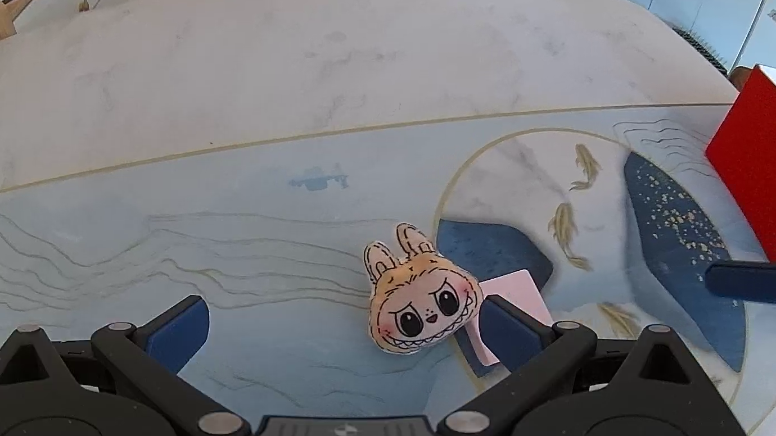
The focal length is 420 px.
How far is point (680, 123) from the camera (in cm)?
32.0
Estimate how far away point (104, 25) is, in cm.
40.5
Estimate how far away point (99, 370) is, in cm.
8.2
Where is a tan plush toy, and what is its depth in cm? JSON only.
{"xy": [422, 296], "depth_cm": 17.8}
